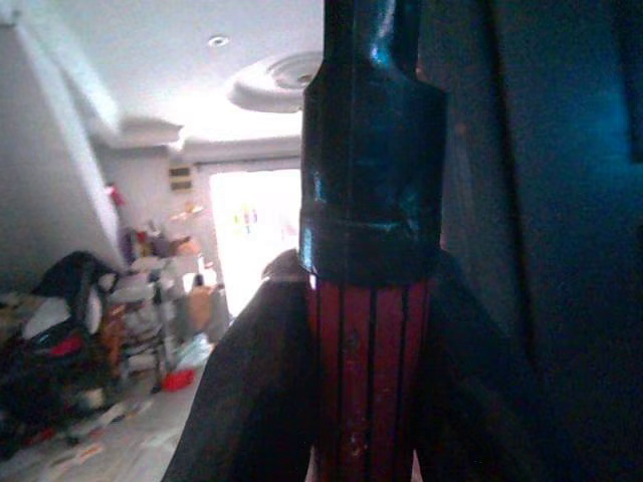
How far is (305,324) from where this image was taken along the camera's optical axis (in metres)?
0.068

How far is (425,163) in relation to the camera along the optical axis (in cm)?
6.0

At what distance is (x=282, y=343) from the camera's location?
6.3cm

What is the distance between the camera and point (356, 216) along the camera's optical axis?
6.1cm

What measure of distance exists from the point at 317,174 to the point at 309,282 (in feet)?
0.058

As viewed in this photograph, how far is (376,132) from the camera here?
2.30 inches

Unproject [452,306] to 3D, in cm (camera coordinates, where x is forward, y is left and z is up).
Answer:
(6.5, -2.0, -1.1)

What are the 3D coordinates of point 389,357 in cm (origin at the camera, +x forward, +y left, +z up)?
(6.5, -1.0, -1.9)

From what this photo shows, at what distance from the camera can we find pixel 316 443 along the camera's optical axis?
7.6 centimetres

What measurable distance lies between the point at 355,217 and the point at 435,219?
0.043 feet

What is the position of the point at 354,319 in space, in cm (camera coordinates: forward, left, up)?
(6.4, -0.4, -1.3)

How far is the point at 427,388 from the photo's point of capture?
6.4 cm

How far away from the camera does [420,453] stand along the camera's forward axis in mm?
67

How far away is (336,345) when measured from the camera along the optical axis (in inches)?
2.61
